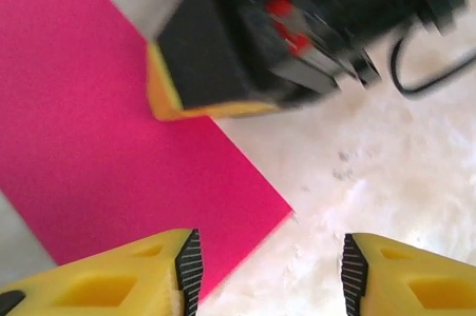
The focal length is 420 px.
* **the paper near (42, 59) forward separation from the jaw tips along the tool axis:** 5 inches
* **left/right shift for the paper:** left: 5 inches
